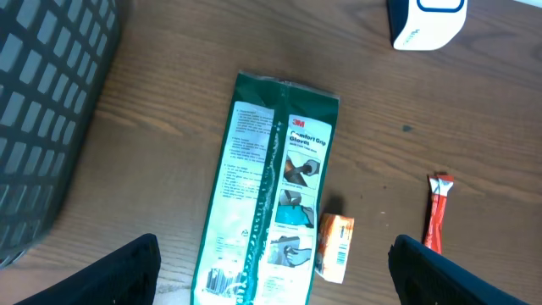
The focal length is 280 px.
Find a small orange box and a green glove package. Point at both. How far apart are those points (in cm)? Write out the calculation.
Small orange box: pixel (335, 231), depth ~ 32.1 cm
Green glove package: pixel (255, 265), depth ~ 31.1 cm
Difference across the image ~ 10.0 cm
Depth difference = 32.1 - 31.1 = 1.0 cm
Total distance = sqrt(difference across the image**2 + depth difference**2) = sqrt(10.0**2 + 1.0**2) = 10.0 cm
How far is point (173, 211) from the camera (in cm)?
35.0
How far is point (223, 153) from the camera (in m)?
0.328
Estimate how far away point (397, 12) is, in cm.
40.7
